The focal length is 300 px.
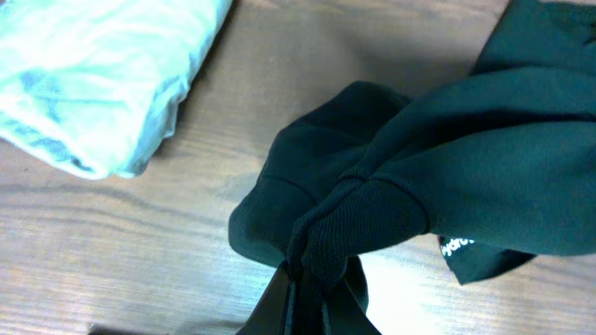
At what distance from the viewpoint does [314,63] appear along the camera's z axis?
0.342m

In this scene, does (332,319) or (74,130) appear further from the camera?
(74,130)

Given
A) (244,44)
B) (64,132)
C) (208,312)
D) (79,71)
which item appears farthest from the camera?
(244,44)

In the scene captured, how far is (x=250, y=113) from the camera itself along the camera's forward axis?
0.341 metres

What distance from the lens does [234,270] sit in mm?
326

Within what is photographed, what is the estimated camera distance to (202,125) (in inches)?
13.54

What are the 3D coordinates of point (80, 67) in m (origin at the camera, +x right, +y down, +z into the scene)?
(-0.199, -0.091, 0.271)

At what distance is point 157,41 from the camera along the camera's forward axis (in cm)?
27.9

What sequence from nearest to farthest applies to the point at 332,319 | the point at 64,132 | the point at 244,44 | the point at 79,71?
the point at 332,319, the point at 64,132, the point at 79,71, the point at 244,44

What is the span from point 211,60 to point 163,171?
5.48 inches

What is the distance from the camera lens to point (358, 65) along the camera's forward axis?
33.8 cm

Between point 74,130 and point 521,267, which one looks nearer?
point 74,130

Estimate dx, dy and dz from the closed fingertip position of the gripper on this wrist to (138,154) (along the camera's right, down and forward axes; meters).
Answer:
(-0.144, -0.045, 0.174)

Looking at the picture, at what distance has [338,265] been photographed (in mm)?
86

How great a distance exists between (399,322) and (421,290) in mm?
40

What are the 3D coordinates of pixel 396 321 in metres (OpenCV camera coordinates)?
(0.099, 0.159, 0.309)

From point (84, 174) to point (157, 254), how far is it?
0.120 meters

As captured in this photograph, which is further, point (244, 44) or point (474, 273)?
point (244, 44)

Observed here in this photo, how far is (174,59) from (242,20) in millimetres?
113

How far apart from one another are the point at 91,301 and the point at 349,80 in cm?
37.9

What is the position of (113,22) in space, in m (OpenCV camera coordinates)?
(-0.175, -0.135, 0.279)

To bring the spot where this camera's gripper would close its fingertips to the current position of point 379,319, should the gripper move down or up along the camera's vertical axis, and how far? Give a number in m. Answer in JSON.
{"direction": "down", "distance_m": 0.124}

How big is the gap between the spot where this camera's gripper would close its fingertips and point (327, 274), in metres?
0.018

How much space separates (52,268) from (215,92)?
0.895 feet

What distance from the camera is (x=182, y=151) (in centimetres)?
34.3

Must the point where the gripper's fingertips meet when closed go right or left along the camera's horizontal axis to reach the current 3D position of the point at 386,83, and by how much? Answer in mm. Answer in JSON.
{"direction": "right", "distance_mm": 97}

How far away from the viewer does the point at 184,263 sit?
33.0cm
